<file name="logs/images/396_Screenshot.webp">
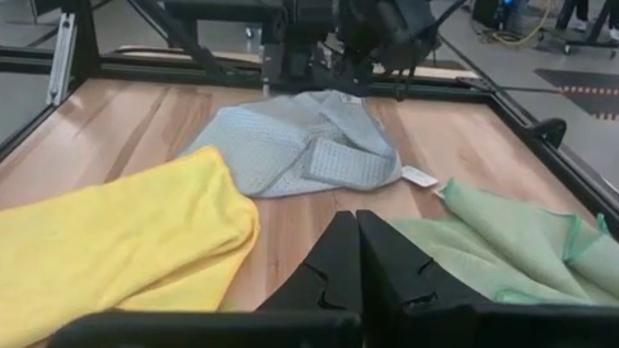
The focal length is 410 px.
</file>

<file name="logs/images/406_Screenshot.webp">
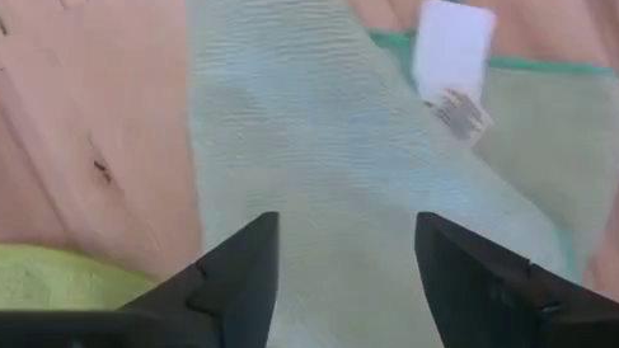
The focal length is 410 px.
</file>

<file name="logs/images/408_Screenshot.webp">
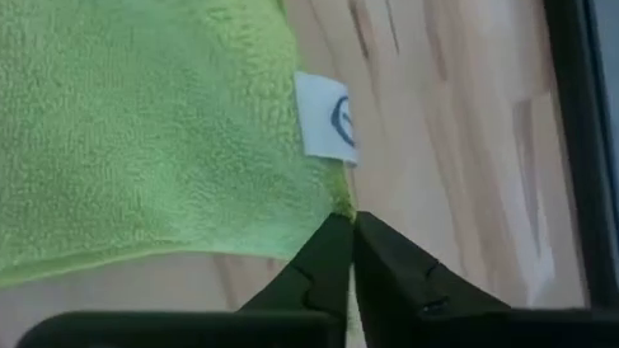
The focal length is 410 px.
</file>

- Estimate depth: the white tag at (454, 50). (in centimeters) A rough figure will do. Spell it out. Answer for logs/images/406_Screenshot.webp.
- Nineteen centimetres
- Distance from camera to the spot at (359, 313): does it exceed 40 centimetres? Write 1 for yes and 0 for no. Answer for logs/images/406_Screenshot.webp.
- 0
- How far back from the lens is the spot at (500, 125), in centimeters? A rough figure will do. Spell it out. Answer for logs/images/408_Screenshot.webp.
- Twenty-five centimetres
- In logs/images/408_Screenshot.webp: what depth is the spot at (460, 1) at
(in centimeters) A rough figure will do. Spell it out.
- Twenty-three centimetres
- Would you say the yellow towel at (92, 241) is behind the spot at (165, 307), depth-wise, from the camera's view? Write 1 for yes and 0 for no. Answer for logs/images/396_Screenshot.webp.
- 1
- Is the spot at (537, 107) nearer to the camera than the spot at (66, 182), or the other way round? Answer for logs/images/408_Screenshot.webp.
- The spot at (66, 182)
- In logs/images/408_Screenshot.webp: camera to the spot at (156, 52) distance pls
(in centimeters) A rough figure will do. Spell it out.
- Fifteen centimetres
